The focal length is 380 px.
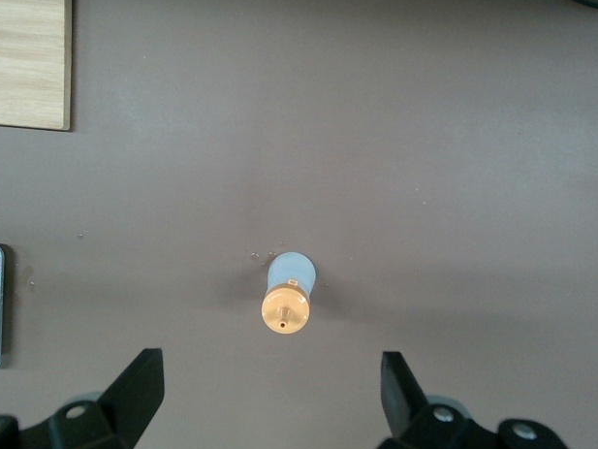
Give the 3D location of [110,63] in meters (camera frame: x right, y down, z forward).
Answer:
(-0.273, -0.234, 0.539)

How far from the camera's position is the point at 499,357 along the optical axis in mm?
580

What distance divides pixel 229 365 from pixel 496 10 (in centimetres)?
65.5

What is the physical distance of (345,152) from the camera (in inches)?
21.52

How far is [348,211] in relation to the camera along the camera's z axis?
1.830 feet

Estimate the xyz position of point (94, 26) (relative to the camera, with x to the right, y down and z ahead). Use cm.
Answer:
(-29.4, -28.4, 53.3)

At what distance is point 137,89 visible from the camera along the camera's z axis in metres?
0.543

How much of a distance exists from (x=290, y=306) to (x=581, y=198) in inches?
18.28

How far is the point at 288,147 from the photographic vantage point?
1.798 feet

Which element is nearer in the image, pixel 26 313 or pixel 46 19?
pixel 46 19

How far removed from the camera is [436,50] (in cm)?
52.6

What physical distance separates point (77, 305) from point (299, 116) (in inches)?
17.87

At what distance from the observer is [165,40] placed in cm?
53.3

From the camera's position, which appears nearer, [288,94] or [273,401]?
[288,94]

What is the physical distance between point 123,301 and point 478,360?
1.844 ft

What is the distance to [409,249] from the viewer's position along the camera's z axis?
1.845 ft

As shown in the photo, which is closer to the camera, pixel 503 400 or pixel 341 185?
pixel 341 185

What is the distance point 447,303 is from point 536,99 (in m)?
0.323

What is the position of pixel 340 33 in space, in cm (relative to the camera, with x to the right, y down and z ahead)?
(5.9, -27.0, 52.6)

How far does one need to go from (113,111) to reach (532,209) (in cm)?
63.5

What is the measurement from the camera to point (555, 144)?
1.764 ft
